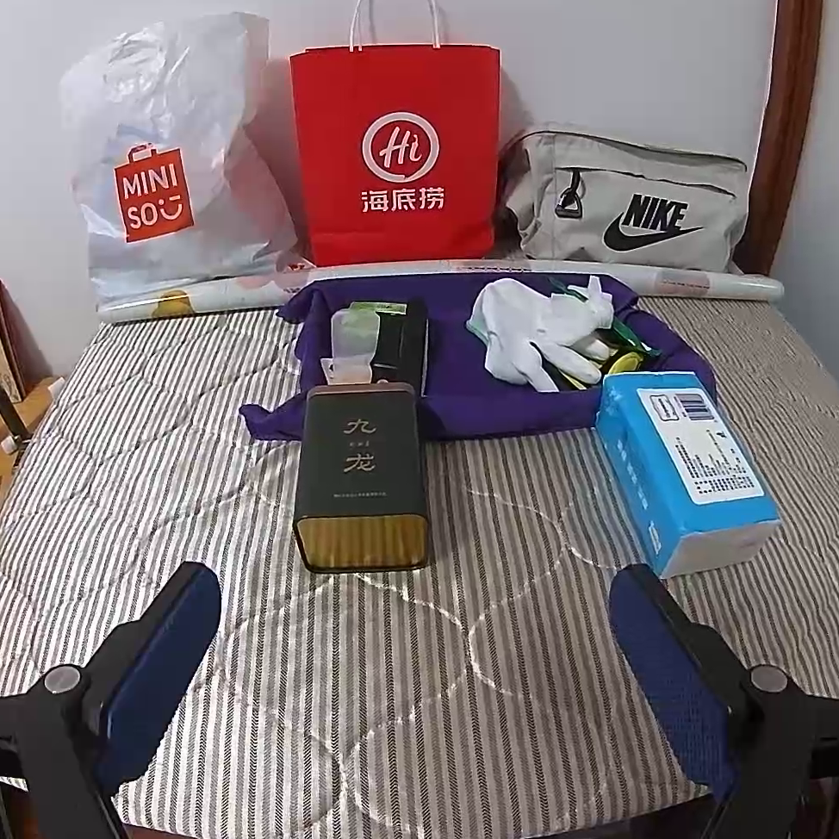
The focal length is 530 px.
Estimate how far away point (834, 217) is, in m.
0.564
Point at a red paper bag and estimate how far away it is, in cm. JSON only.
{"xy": [397, 127], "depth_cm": 51.6}
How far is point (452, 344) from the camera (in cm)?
51.3
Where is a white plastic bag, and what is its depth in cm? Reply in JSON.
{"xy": [177, 197], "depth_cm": 48.1}
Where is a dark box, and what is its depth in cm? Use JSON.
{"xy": [359, 493], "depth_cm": 30.9}
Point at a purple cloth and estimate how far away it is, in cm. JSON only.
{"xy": [464, 403], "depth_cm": 40.5}
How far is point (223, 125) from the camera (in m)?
0.459
